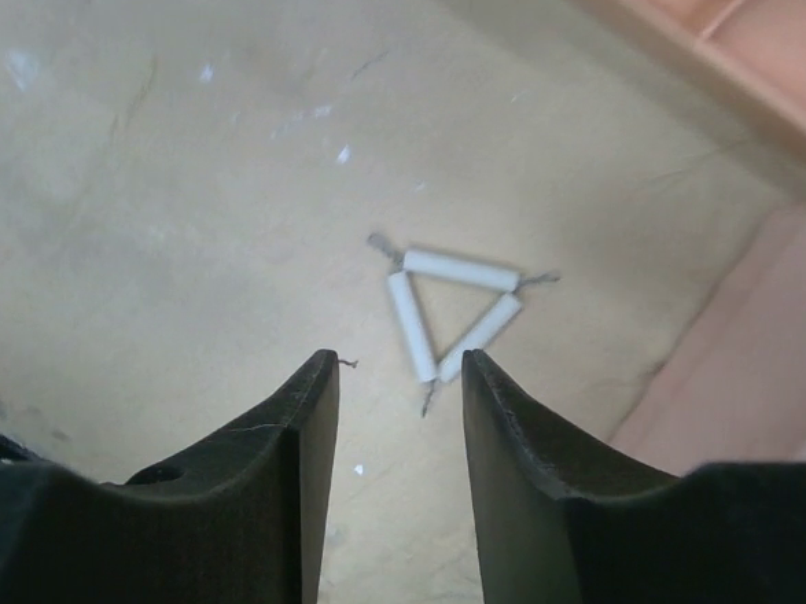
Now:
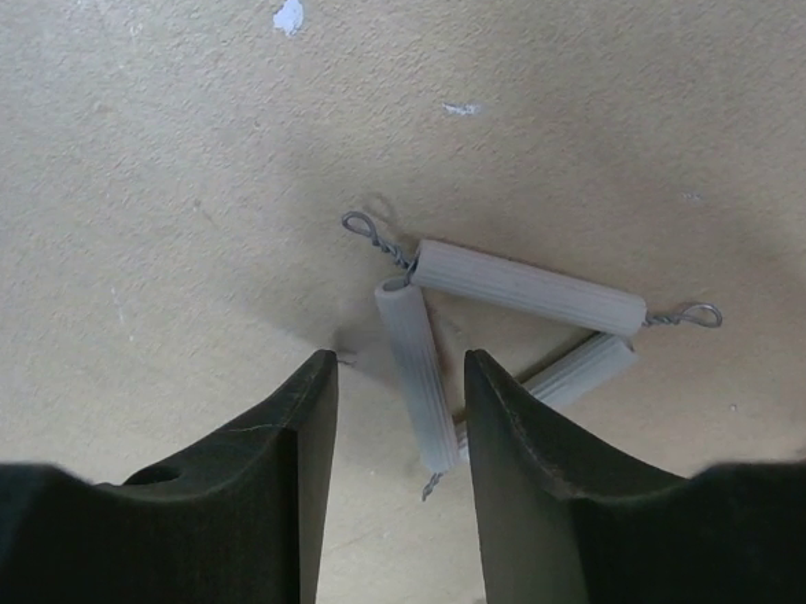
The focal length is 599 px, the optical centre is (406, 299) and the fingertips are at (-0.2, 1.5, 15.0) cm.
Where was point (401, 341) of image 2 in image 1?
[398, 299]
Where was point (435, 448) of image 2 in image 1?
[422, 364]
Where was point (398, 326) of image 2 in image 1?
[396, 292]
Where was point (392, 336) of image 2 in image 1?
[394, 297]
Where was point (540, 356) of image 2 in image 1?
[471, 305]
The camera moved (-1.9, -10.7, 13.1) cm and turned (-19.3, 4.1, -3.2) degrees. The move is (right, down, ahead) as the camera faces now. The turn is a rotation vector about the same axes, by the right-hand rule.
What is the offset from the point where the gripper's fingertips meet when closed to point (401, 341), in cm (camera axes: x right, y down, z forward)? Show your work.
Match in image 1: (398, 299)
Lens distortion: small
With the camera's turn undone = (398, 299) rotated by (19.3, -4.1, 3.2) degrees = (359, 87)
Disparity in y = 87 - 341 = -254 px
Pixels from centre = 87 - 299 = -212 px
Depth = (focal length · move down - pixels from centre · move ahead) / disparity = (599 · (-10.7) - (-212) · 13.1) / (-254) = (-6409.3 - (-2777.2)) / (-254) = -3632.1 / (-254) = 14.3 cm
Right of the camera = (x - centre x) · depth / focal length = (401 - 406) · 14.3 / 599 = -0.1 cm
Down from the camera = (y - centre y) · depth / focal length = (341 - 299) · 14.3 / 599 = 1.0 cm
Offset = (right, down, depth) - fingertips = (-0.1, 1.0, 14.3) - (-0.2, 1.5, 15.0) = (0.1, -0.5, -0.7) cm
Between the fingers? yes
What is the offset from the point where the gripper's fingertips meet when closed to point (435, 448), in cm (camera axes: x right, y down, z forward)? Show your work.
Match in image 1: (422, 364)
Lens distortion: small
With the camera's turn undone = (422, 364) rotated by (19.3, -4.1, 3.2) degrees = (381, 159)
Disparity in y = 159 - 448 = -289 px
Pixels from centre = 159 - 299 = -140 px
Depth = (focal length · move down - pixels from centre · move ahead) / disparity = (599 · (-10.7) - (-140) · 13.1) / (-289) = (-6409.3 - (-1834)) / (-289) = -4575.3 / (-289) = 15.8 cm
Right of the camera = (x - centre x) · depth / focal length = (435 - 406) · 15.8 / 599 = 0.8 cm
Down from the camera = (y - centre y) · depth / focal length = (448 - 299) · 15.8 / 599 = 3.9 cm
Offset = (right, down, depth) - fingertips = (0.8, 3.9, 15.8) - (-0.2, 1.5, 15.0) = (1.0, 2.4, 0.8) cm
Between the fingers? no
